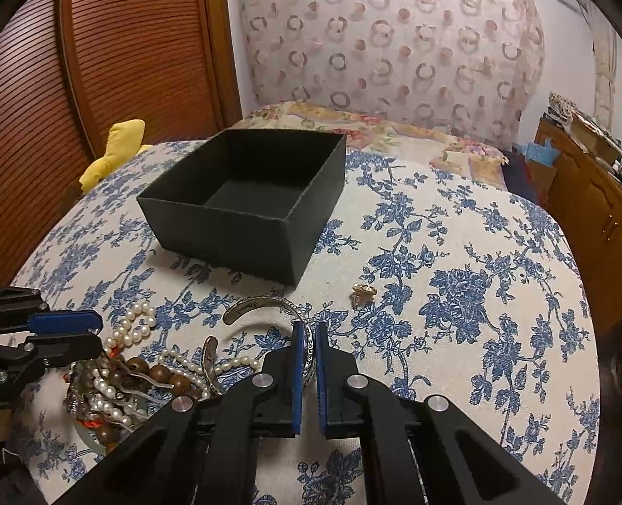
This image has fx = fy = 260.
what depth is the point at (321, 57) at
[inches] 61.5
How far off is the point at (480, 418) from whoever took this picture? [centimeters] 9.8
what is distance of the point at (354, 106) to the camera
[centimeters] 178.7
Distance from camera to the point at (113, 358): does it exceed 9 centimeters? Yes
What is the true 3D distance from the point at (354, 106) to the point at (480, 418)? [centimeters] 211.2
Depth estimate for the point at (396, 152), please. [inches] 36.7
